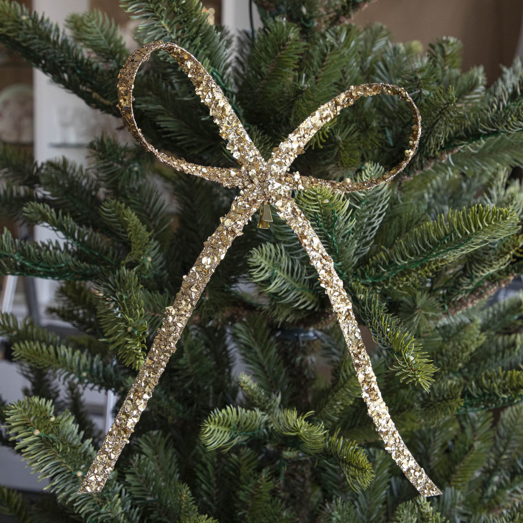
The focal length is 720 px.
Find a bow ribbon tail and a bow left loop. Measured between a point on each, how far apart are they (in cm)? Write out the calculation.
Bow ribbon tail: at (356, 347), depth ≈ 44.6 cm
Bow left loop: at (208, 98), depth ≈ 44.1 cm
Gap in the image plane ≈ 17.9 cm
Depth gap = 44.6 - 44.1 = 0.5 cm
Distance = √(gap in the image plane² + depth gap²) = √(17.9² + 0.5²) = 17.9 cm
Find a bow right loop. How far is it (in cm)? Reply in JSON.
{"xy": [331, 113], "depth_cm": 44.7}
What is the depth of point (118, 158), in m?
0.568
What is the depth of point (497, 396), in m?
0.532
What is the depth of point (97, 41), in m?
0.544
